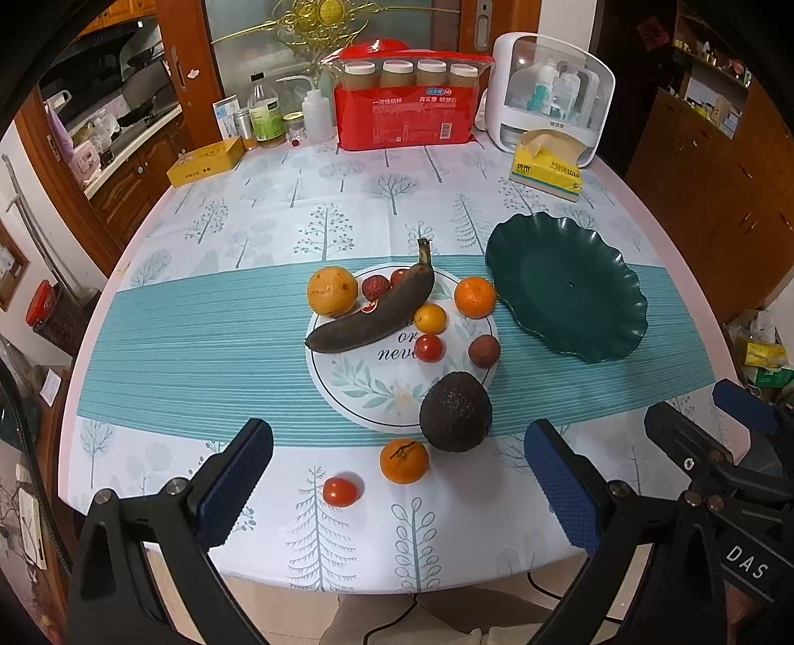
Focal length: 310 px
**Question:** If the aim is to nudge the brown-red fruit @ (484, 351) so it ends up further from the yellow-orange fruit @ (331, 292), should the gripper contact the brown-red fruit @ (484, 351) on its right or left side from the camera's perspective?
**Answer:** Left.

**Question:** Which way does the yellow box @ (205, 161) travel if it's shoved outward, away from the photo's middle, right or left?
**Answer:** Left.

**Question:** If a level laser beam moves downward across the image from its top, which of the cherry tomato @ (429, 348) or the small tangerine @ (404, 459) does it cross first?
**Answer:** The cherry tomato.

